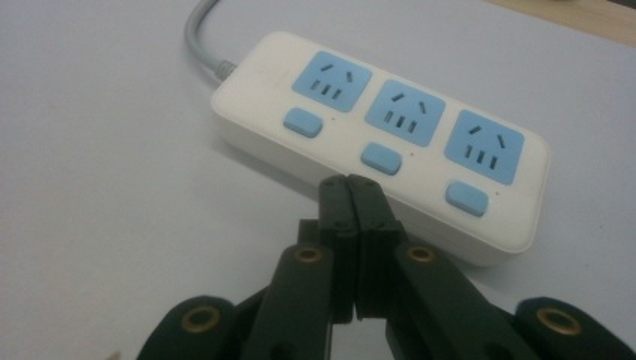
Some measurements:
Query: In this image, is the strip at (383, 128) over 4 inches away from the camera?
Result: Yes
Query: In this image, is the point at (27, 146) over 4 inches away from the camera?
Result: Yes
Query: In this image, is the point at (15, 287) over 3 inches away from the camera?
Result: Yes
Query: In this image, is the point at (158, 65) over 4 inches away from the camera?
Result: Yes
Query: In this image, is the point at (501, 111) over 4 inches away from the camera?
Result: Yes
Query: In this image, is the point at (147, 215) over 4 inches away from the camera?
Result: Yes
